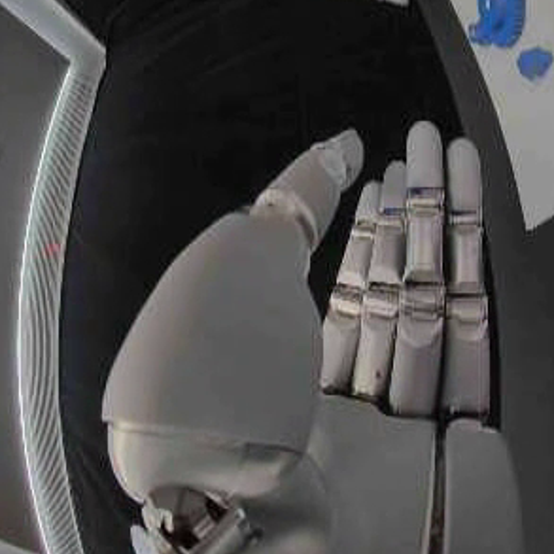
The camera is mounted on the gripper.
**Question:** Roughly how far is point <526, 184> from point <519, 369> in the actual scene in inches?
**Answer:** About 6.3 in.

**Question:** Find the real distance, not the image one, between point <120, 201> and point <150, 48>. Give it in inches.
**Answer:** Somewhere around 29.3 in.

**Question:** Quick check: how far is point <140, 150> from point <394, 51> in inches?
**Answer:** 41.3 in

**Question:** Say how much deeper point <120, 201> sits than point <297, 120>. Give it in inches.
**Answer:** Point <120, 201> sits 11.6 in further back.

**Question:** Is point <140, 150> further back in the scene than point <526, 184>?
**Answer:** yes

